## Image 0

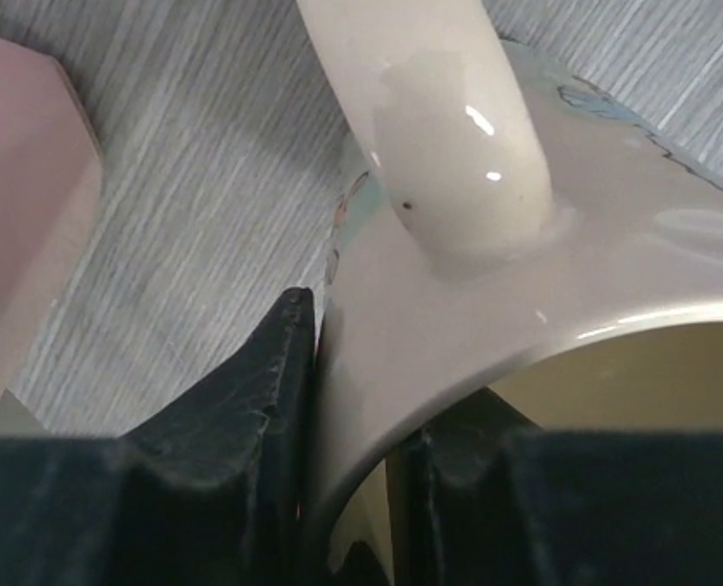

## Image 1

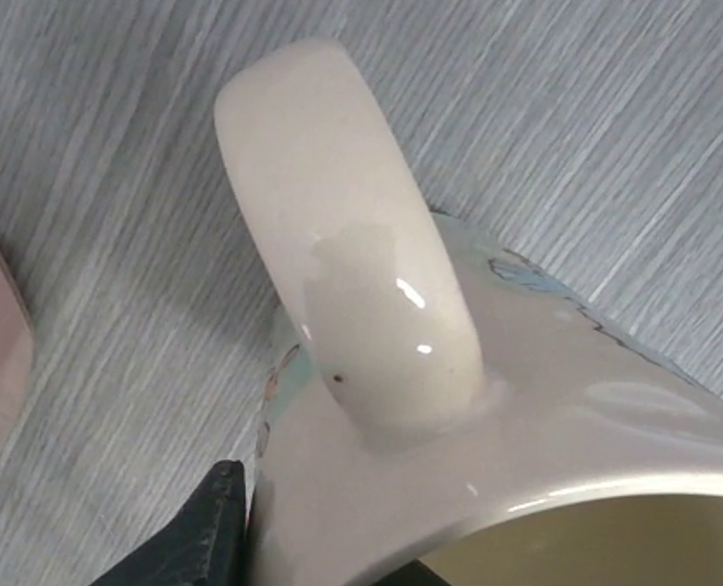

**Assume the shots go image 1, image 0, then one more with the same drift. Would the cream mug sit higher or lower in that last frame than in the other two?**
higher

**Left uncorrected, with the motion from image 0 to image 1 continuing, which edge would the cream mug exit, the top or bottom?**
bottom

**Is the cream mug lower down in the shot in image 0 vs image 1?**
no

